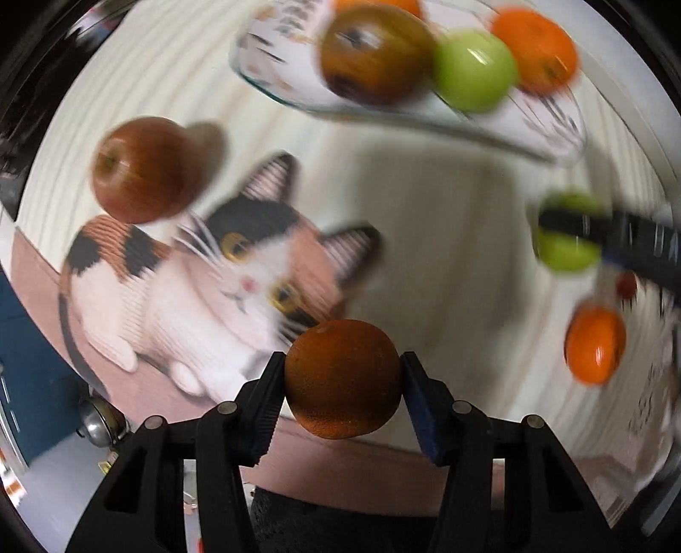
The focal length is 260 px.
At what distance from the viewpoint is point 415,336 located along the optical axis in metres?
0.148

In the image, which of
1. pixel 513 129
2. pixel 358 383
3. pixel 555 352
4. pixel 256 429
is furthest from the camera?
pixel 555 352

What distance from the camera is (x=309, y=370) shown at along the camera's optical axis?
3.63 inches

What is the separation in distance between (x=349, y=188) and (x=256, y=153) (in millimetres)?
63

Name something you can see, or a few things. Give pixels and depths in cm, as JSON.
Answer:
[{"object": "red apple", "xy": [143, 170], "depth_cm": 8.9}, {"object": "cat-print mat", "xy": [204, 289], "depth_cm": 14.3}]

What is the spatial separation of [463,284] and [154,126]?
19.7cm

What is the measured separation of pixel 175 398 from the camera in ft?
0.480

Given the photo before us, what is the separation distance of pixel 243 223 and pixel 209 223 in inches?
0.92

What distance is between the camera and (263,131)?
0.138 m

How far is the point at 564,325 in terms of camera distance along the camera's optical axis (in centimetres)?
15.2

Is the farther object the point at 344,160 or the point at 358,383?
the point at 344,160

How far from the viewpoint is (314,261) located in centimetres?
14.4

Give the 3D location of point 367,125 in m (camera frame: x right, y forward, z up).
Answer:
(0.016, 0.139, 0.101)

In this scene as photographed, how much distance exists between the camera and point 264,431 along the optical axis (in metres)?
0.073

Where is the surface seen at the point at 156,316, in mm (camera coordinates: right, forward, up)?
(-125, 143, -19)

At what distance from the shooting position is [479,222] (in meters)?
0.145

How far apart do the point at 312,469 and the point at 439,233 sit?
179 mm

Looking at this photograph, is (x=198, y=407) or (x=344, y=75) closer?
(x=344, y=75)
